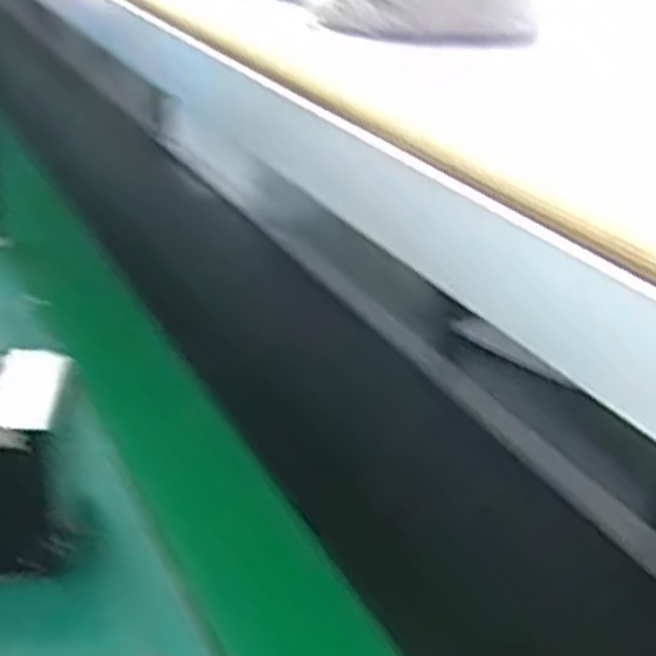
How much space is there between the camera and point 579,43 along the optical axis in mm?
696

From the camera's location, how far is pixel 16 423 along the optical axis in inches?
30.99

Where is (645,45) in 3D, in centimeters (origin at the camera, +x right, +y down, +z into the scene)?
(24.6, -21.7, 76.6)

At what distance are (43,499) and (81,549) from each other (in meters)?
0.055

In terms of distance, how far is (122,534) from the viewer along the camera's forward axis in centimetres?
81.4

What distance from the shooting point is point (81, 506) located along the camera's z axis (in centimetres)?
80.0

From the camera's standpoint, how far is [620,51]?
0.728 m

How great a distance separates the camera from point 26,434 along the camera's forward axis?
76.4 centimetres

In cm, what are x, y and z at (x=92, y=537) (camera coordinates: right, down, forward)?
(-20.0, 17.9, 81.0)

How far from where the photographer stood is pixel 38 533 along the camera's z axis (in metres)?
0.798

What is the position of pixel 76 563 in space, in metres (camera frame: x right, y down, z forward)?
(-0.213, 0.201, 0.808)

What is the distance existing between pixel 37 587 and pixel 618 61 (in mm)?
617

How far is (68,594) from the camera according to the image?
786 mm

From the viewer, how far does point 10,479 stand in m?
0.778
